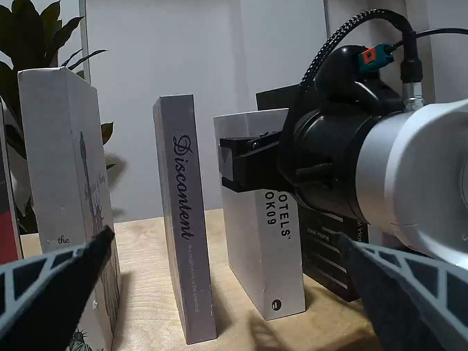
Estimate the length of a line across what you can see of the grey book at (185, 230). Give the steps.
Physical size ~ 23.8 cm
Edges: (172, 96), (196, 342)
Apparent size = sqrt((196 - 172)**2 + (342 - 96)**2) = 247 px
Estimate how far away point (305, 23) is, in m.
1.82
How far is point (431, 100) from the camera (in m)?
2.11
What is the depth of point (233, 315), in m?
0.36
